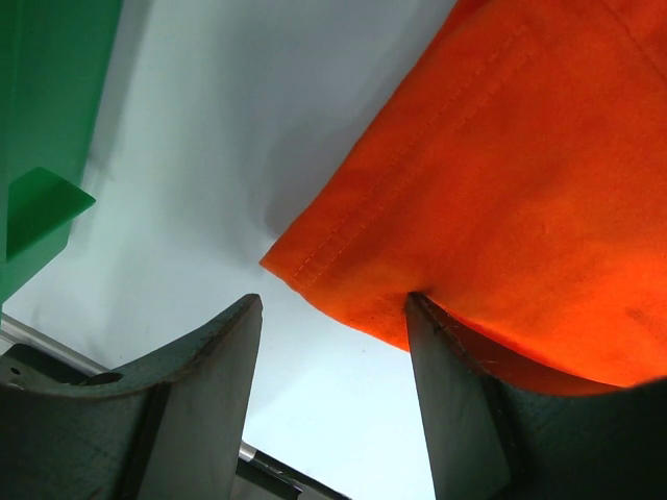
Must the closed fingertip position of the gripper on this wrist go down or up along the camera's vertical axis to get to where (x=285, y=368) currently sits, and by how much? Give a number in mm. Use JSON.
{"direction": "down", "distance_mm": 38}

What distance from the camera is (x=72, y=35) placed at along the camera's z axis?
0.303 ft

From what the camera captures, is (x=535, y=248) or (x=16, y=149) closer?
(x=16, y=149)

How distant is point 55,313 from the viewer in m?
0.208

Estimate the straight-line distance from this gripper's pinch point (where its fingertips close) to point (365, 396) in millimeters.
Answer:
67

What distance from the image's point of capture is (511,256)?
119mm

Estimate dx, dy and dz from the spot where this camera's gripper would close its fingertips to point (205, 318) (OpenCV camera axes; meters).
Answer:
(-0.055, 0.013, 0.032)

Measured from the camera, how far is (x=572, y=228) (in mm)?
111

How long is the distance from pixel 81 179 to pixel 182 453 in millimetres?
114

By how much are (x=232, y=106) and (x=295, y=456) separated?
205mm

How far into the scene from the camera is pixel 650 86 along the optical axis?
0.089m

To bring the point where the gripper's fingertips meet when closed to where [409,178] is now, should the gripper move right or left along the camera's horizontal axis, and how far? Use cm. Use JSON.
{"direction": "right", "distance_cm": 2.3}

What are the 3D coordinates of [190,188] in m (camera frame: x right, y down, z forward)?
(-0.050, -0.021, 0.141)

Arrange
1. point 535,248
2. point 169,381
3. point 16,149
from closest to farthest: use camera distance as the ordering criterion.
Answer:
1. point 169,381
2. point 16,149
3. point 535,248

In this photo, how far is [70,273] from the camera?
0.185 metres

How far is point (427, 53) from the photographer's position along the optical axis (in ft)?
0.321

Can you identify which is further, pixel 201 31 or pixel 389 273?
pixel 389 273

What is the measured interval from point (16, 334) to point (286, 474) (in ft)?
0.592

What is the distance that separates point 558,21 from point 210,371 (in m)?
0.109

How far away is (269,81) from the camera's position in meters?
0.114

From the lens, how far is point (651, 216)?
104 mm

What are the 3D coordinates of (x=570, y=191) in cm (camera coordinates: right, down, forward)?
(6.3, -1.5, 10.6)

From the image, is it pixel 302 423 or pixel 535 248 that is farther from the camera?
pixel 302 423

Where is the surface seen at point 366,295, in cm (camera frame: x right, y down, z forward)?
(1.1, 1.6, 13.7)

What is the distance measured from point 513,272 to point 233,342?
0.277ft

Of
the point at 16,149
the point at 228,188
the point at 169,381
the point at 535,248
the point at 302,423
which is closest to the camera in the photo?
the point at 169,381

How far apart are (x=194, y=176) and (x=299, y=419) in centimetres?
14.2
